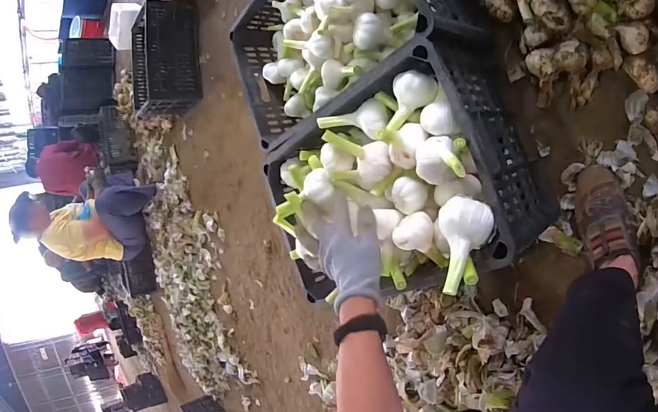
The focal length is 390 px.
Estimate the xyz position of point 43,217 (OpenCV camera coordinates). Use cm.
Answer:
(-150.7, 11.0, 163.8)

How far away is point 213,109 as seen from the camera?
1387 mm

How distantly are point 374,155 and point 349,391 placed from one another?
30.8cm

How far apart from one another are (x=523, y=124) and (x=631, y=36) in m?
0.247

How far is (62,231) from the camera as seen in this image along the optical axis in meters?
1.633

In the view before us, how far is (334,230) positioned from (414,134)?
0.564 feet

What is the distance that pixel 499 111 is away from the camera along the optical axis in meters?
0.522

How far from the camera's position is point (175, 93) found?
144.7 centimetres

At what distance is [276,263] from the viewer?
121.0 cm

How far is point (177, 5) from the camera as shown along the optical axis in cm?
135.4

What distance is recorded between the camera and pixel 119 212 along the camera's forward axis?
1734 millimetres

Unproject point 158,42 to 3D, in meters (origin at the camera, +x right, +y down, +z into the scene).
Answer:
(-0.703, -0.638, 1.355)

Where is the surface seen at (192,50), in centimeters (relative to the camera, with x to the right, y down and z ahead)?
(-55.4, -60.6, 138.8)

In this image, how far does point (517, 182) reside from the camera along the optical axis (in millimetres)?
489

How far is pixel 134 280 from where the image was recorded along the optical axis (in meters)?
2.508
